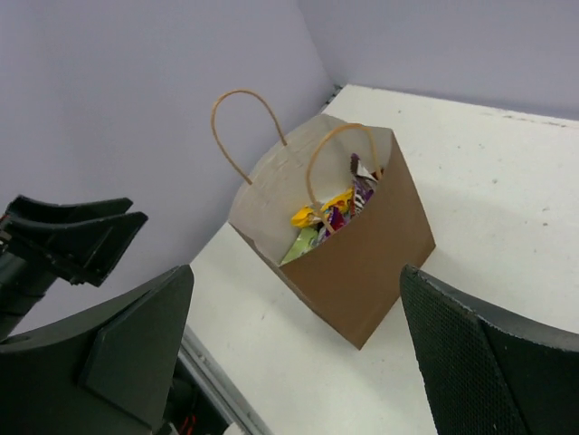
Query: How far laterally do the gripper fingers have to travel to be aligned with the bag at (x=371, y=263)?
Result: Right by 9 cm.
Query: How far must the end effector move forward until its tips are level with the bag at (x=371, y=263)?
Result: ~16 cm.
